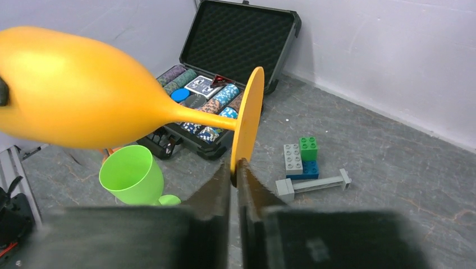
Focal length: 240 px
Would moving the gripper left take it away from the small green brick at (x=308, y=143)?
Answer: yes
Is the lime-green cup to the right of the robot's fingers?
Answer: no
